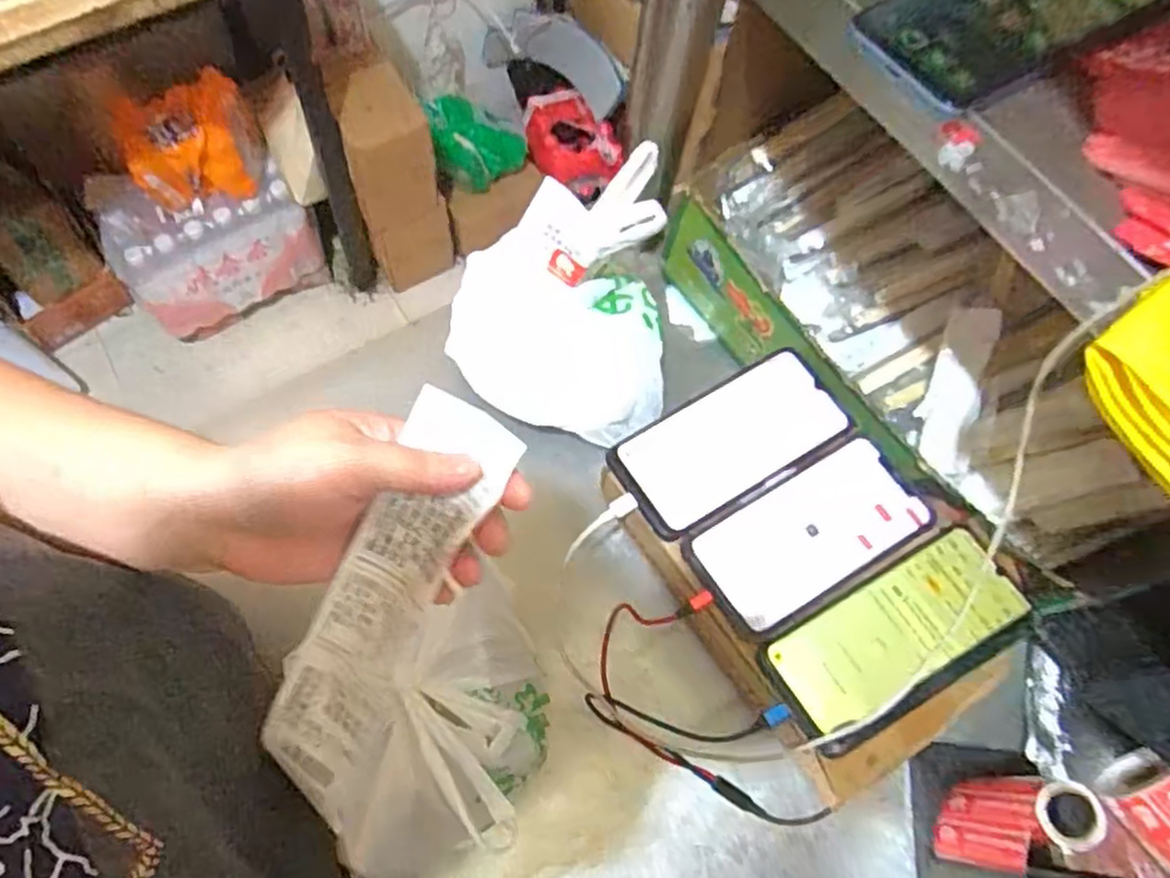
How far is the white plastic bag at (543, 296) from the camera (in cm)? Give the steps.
Edges: (641, 144), (639, 429)
Real size parallel to the image plane ≈ 21.7 cm
Size in the image = √((641 − 639)² + (429 − 144)²) = 285 px
Focal length ≈ 730 px
Distance from the camera = focal length × real size ÷ size in the image = 730 × 21.7 ÷ 285 = 55.6 cm
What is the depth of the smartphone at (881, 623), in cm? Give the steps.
Edges: (789, 704), (1000, 571)
Real size parallel to the image plane ≈ 15.7 cm
Size in the image = √((1000 − 789)² + (704 − 571)²) = 249 px
Distance from the camera = focal length × real size ÷ size in the image = 730 × 15.7 ÷ 249 = 46.0 cm
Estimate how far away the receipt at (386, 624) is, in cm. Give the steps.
Edges: (477, 407), (295, 787)
Real size parallel to the image plane ≈ 19.5 cm
Size in the image = √((477 − 295)² + (787 − 407)²) = 421 px
Distance from the camera = focal length × real size ÷ size in the image = 730 × 19.5 ÷ 421 = 33.8 cm
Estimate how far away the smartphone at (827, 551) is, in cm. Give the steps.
Edges: (715, 598), (896, 480)
Real size parallel to the image plane ≈ 14.4 cm
Size in the image = √((896 − 715)² + (598 − 480)²) = 216 px
Distance from the camera = focal length × real size ÷ size in the image = 730 × 14.4 ÷ 216 = 48.7 cm
